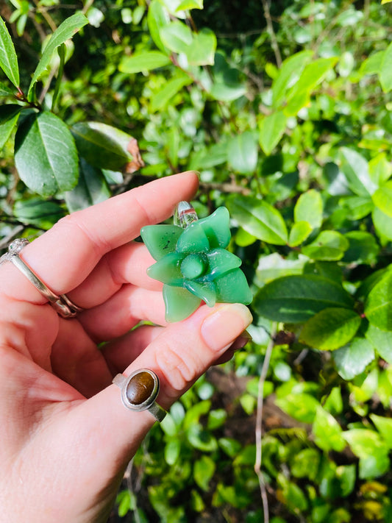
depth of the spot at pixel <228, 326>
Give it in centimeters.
about 16.7 centimeters
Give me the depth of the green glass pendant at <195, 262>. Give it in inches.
about 6.6 inches
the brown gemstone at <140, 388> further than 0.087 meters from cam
yes
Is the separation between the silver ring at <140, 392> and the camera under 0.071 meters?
no
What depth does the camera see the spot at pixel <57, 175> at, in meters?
about 0.188 meters
